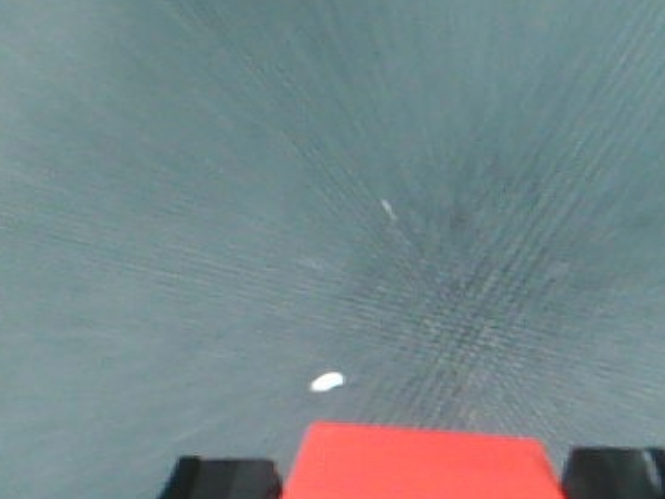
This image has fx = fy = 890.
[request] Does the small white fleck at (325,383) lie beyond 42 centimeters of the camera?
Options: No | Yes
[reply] No
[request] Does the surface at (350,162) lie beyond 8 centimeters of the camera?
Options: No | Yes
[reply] Yes
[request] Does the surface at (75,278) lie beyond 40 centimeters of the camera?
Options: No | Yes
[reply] No
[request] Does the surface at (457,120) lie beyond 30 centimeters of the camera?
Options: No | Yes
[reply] No
